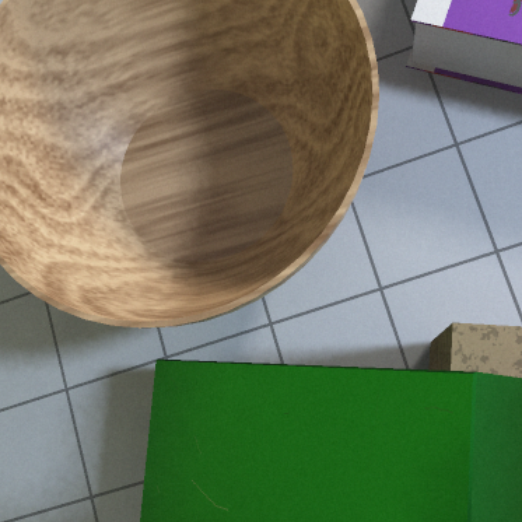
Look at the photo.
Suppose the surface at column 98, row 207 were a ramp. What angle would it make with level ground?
About 50°.

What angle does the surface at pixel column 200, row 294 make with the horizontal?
About 57°.

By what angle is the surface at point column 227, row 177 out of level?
About 0°.

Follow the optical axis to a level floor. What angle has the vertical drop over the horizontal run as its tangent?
About 74°.

